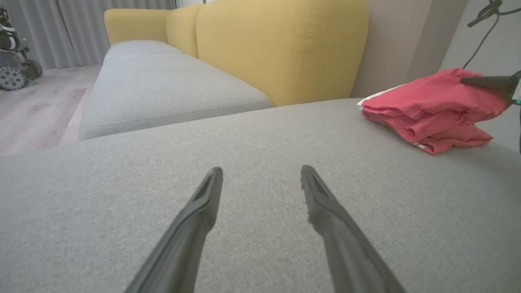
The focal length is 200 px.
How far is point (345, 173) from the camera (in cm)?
25.9
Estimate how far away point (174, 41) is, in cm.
199.3
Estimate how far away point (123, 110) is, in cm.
49.9
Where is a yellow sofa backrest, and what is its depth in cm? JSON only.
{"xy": [281, 45], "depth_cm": 64.4}
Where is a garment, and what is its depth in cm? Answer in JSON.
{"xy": [431, 110], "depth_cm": 29.9}
